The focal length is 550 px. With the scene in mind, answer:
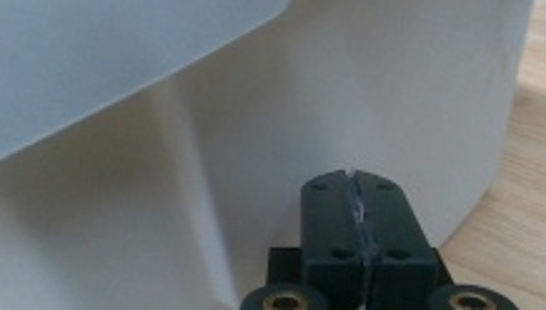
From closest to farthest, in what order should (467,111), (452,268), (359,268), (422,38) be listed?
(359,268) → (422,38) → (467,111) → (452,268)

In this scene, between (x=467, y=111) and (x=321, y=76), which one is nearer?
(x=321, y=76)

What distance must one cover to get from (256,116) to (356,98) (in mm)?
23

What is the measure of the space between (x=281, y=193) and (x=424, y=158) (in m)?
0.06

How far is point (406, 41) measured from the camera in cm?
9.8

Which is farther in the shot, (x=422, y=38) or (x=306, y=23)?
(x=422, y=38)

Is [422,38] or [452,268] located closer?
[422,38]

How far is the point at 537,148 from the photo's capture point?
218mm

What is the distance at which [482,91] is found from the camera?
0.15 m

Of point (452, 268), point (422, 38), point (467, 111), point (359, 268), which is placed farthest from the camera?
point (452, 268)

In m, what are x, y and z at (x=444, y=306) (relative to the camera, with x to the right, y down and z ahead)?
(0.023, 0.020, 0.070)

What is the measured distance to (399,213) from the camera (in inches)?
3.44

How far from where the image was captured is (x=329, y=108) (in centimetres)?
9.0

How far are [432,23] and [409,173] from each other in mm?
46

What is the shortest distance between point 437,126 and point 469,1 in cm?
3.2

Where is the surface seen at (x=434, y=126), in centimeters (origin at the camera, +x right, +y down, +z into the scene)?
(4.0, -0.7, 13.4)

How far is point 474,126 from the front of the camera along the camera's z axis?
0.16 meters

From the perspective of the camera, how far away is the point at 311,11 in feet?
0.25

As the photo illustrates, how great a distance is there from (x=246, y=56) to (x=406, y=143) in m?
0.06

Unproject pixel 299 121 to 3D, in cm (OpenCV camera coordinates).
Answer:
(0.4, -0.5, 8.6)

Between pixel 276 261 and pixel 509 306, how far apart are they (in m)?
0.04

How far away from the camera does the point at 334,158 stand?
3.85 inches

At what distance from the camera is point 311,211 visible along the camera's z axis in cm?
8.8
